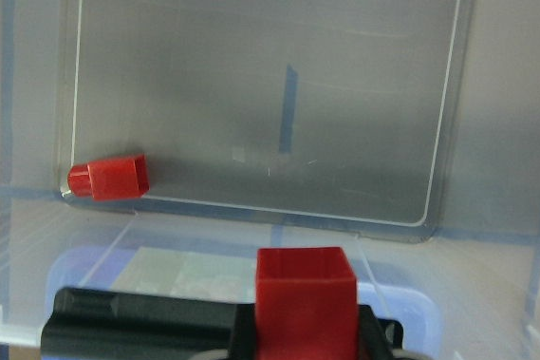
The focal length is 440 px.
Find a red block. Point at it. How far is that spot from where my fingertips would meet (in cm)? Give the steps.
Where the fingertips would meet: pixel (307, 326), depth ≈ 16.0 cm
Red block: pixel (306, 310), depth ≈ 14.0 cm
Forward = object depth - fingertip depth = 14.0 - 16.0 = -2.0 cm
Right of the fingertips ≈ -0.2 cm
Down from the fingertips ≈ -1.3 cm
Total distance = √(forward² + right² + down²) = √((-2.0)² + (-0.2)² + (-1.3)²) = 2.4 cm
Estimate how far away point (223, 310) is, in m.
0.220
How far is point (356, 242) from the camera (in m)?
0.387
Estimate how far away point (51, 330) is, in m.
0.214
